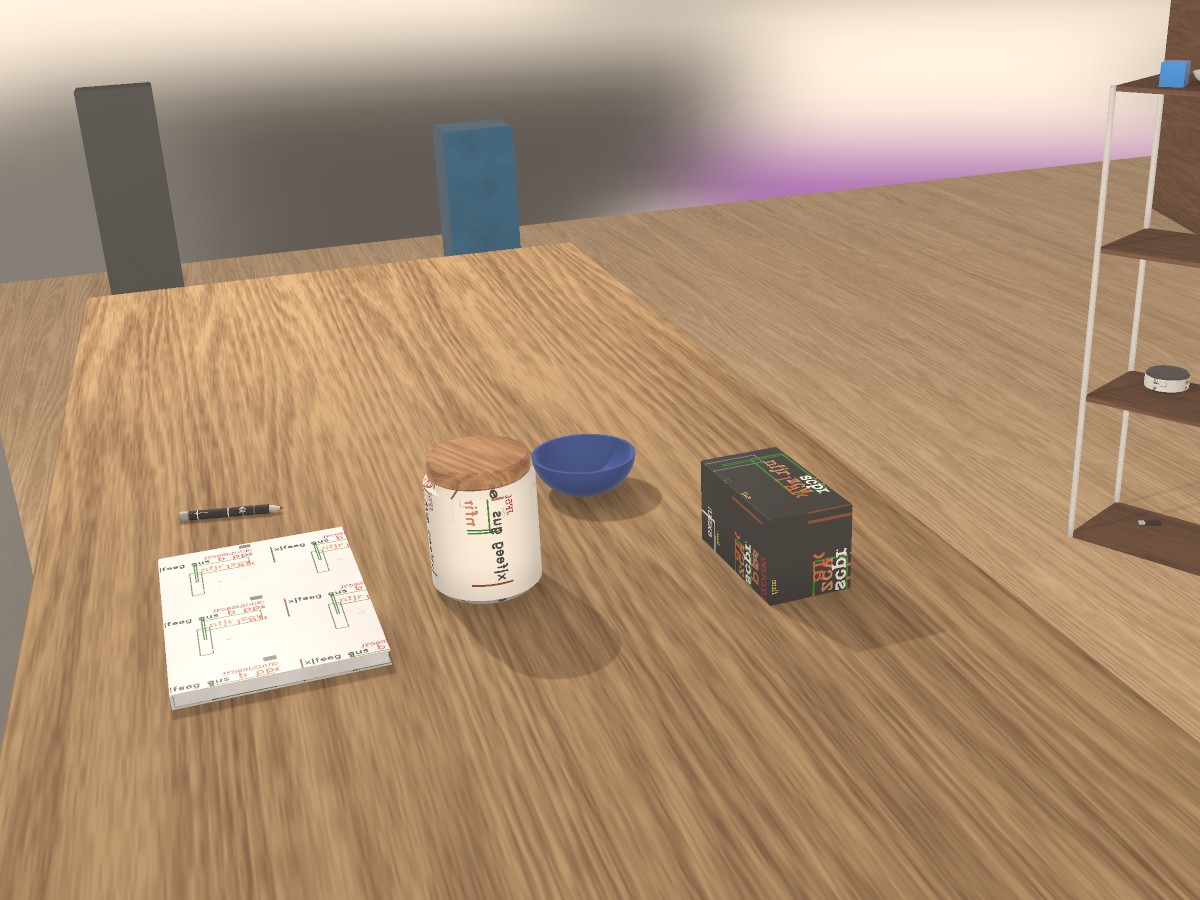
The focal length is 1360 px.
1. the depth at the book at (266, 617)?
103.4 cm
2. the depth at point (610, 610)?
104.5 cm
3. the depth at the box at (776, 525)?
101.6 cm
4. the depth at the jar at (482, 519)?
103.0 cm
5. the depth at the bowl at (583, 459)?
129.3 cm
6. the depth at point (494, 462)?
103.9 cm
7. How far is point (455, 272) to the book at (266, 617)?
106.1 cm
